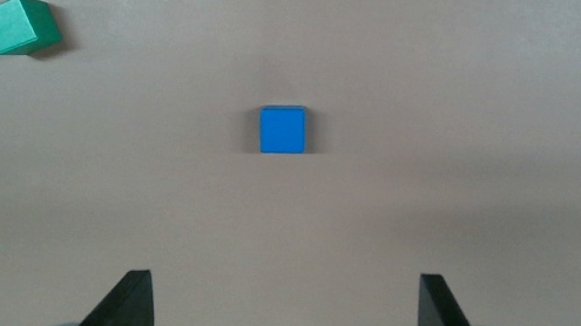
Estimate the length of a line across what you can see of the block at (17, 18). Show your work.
Physical size ≈ 5.7 cm
Edges: (10, 0), (30, 52)
Apparent size = √((30 − 10)² + (52 − 0)²) = 56 px
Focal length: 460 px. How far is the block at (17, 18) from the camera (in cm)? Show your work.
Depth = focal length × physical size ÷ apparent size = 460 × 5.7 ÷ 56 = 46.8 cm
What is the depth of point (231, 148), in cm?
55.8
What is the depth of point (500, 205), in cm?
57.7
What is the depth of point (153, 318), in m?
0.153
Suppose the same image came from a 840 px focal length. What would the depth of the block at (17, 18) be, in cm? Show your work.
Depth = focal length × physical size ÷ apparent size = 840 × 5.7 ÷ 56 = 85.5 cm
